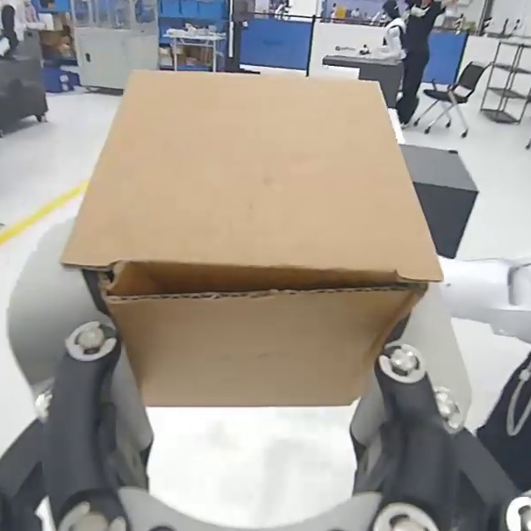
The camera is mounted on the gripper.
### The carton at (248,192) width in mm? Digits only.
85

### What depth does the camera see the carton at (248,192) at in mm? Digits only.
107

